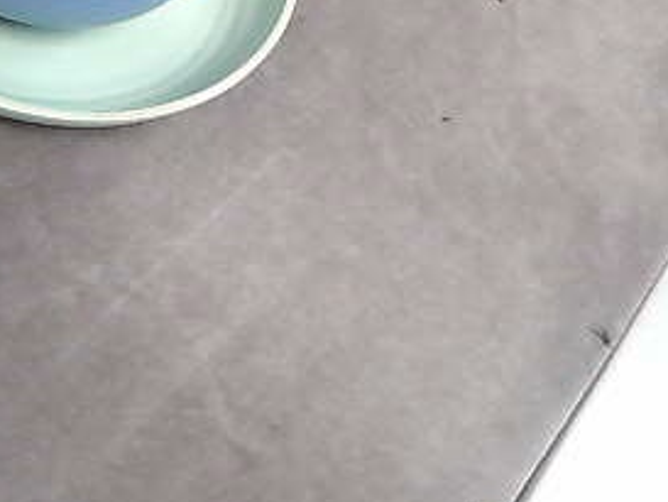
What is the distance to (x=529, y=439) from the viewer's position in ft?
1.329

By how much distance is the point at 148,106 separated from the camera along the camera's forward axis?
0.371m

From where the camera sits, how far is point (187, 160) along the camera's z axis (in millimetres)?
391

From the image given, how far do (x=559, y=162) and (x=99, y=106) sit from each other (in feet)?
0.662

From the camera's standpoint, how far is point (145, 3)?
0.361m

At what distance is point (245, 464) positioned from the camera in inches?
13.73

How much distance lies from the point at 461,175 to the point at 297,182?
0.074 meters

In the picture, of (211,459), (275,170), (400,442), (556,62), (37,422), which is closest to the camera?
(37,422)

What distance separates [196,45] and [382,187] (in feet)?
0.289

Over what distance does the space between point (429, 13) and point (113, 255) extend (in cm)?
19.4

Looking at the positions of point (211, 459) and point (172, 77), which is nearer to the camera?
point (211, 459)

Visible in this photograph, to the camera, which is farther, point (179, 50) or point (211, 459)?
point (179, 50)

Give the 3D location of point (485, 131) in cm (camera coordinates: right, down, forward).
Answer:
(6.2, -4.9, 46.5)

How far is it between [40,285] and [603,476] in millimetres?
213

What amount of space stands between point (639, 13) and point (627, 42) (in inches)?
0.93

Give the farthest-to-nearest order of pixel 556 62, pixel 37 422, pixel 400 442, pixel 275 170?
1. pixel 556 62
2. pixel 275 170
3. pixel 400 442
4. pixel 37 422

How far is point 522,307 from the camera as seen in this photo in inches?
16.98

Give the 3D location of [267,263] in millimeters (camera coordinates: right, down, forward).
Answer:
(-23, 4, 386)

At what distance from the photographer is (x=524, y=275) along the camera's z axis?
43.9 centimetres

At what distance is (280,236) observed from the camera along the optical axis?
1.293 ft

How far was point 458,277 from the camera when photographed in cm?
42.3

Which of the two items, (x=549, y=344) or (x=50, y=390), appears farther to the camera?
(x=549, y=344)

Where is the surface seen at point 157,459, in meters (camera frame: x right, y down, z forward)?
(-0.054, 0.064, 0.335)
